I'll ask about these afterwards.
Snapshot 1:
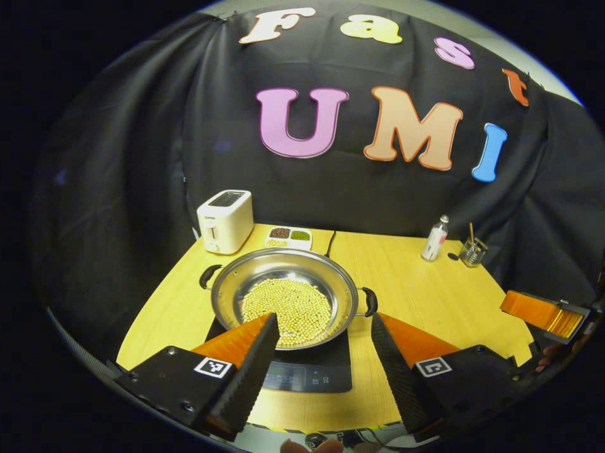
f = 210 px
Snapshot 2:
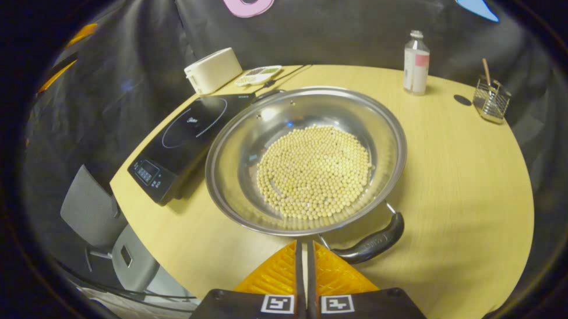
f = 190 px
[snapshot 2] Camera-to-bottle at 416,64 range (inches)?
Approximately 11.5 in.
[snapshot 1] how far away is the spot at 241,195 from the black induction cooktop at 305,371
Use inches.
Approximately 24.6 in.
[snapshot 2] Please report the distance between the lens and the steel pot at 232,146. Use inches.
Approximately 11.7 in.
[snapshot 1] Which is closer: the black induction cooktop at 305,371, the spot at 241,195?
The black induction cooktop at 305,371.
